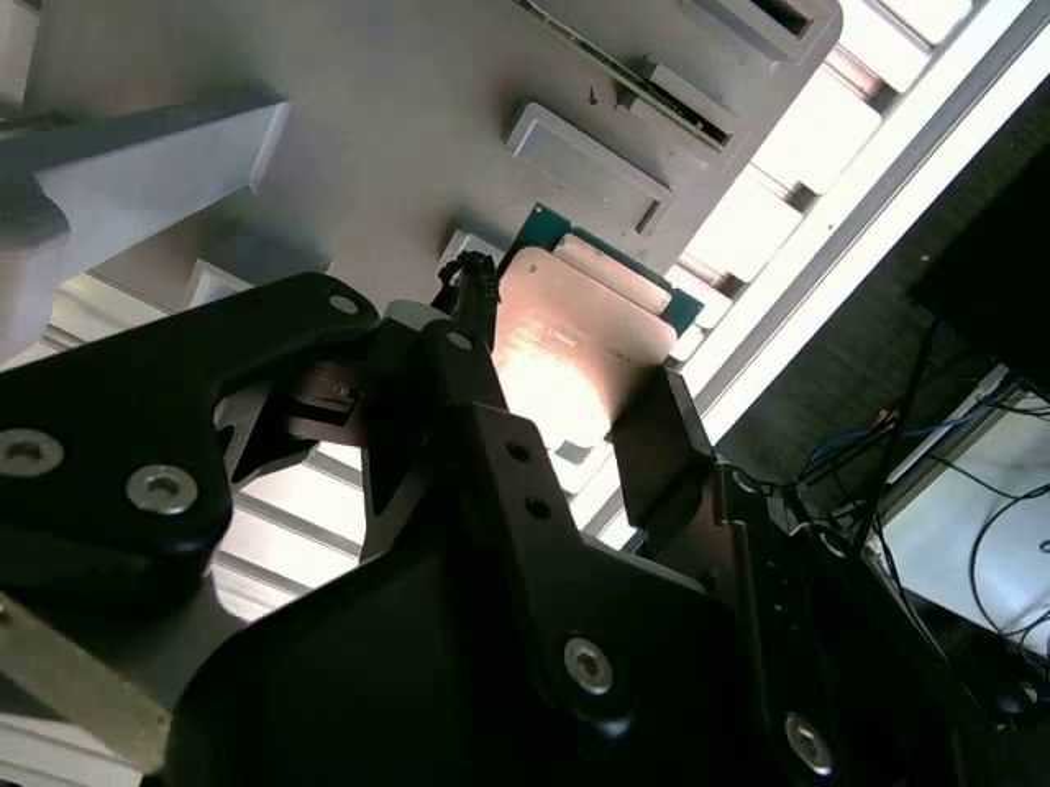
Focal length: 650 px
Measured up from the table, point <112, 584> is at 189 mm.
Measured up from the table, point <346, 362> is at 139 mm.
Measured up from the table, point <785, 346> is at 0 mm.
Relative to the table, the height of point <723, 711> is 189 mm.
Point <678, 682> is 187 mm above the table.
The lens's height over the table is 233 mm.
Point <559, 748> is 198 mm above the table.
